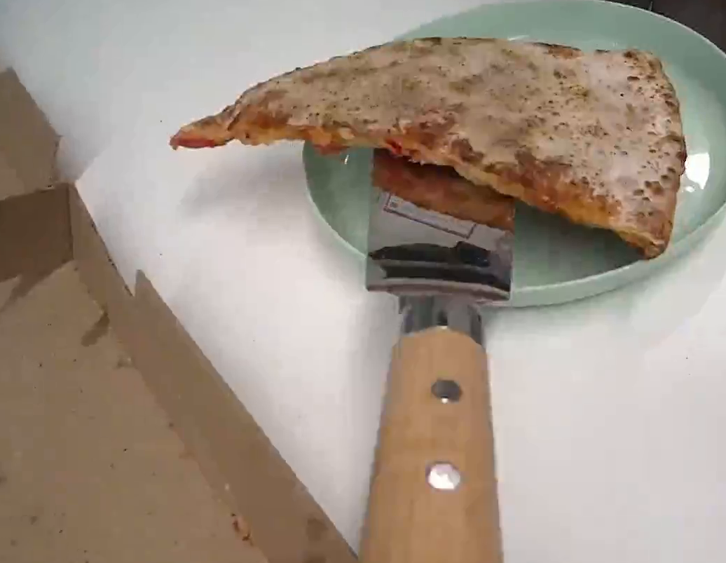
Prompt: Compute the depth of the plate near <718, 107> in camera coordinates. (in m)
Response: ~0.267 m

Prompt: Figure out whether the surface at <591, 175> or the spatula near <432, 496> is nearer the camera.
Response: the spatula near <432, 496>

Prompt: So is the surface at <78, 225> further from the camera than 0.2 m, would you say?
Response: yes

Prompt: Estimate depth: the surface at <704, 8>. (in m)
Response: ~1.633 m

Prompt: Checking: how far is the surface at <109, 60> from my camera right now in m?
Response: ~0.456 m

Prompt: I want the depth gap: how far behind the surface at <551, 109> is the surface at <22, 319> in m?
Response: ~0.061 m

